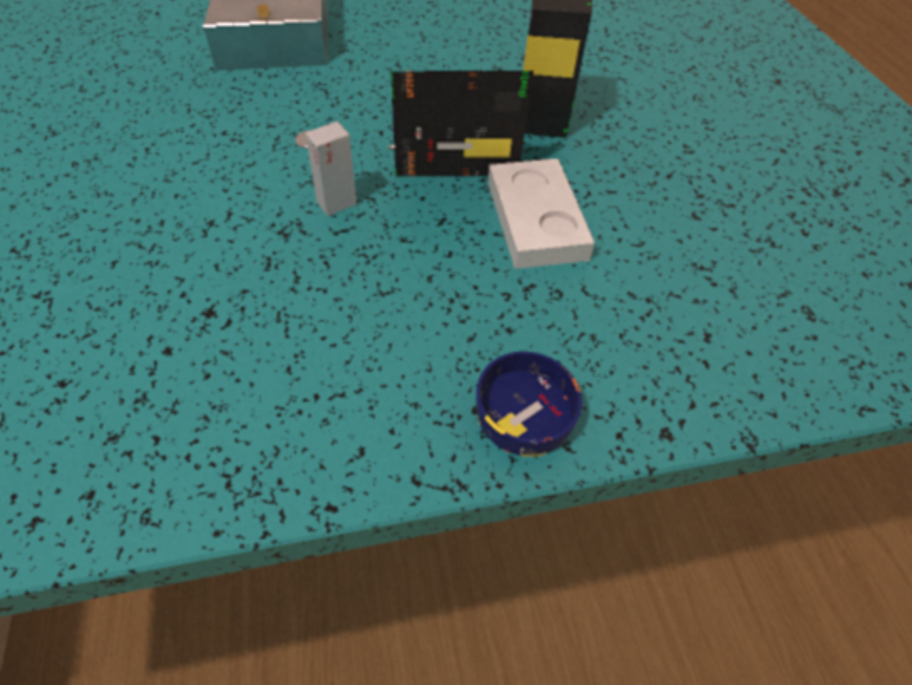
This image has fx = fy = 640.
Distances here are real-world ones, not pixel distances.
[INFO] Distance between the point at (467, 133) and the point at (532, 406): 21.7 cm
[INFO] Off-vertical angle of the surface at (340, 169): 0 deg
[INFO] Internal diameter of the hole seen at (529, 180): 2.7 cm
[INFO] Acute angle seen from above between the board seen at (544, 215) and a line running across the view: 80 deg
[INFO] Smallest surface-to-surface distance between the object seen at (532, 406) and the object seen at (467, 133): 18.3 cm
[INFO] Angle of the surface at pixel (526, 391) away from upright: 90 deg
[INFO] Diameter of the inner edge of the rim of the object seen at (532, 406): 5.6 cm
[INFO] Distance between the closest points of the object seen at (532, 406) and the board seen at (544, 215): 8.4 cm
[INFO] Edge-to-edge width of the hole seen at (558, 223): 2.7 cm
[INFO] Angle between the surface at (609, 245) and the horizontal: 0 deg
